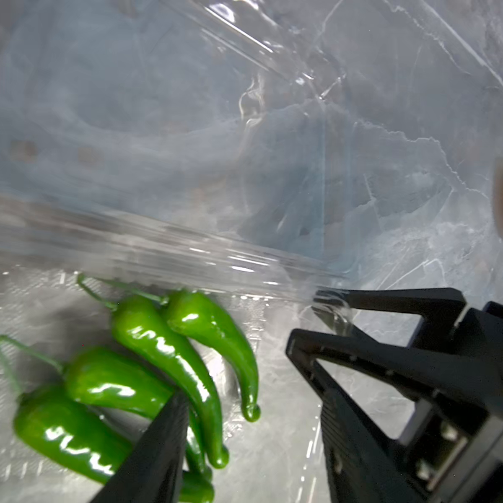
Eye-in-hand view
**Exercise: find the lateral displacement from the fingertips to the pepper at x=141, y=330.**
Left: 5.5 cm.

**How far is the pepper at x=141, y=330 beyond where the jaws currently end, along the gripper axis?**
4.0 cm.

